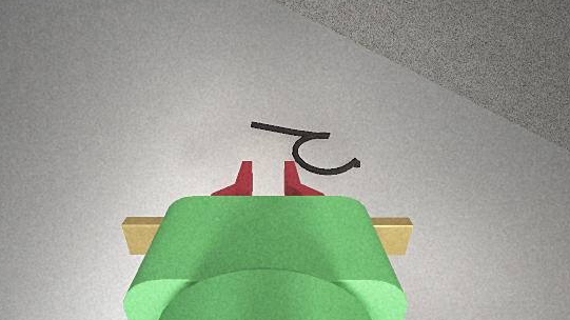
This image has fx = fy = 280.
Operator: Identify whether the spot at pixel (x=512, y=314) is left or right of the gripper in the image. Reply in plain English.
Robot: Relative to the end effector, the spot at pixel (x=512, y=314) falls on the right.
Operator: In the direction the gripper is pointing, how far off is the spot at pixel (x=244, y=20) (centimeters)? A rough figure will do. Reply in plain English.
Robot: Measured along the approach axis, the fingertips are short of the spot at pixel (x=244, y=20) by 24 centimeters.
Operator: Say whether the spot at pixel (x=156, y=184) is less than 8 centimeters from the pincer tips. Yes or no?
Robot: No.
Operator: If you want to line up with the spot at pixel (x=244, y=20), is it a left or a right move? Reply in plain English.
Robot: The spot at pixel (x=244, y=20) lies to the gripper's left.
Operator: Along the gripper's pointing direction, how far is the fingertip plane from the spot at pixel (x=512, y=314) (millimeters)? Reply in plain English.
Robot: Moving straight along its axis, the tool tip reaches the level of the spot at pixel (x=512, y=314) after 20 millimeters.
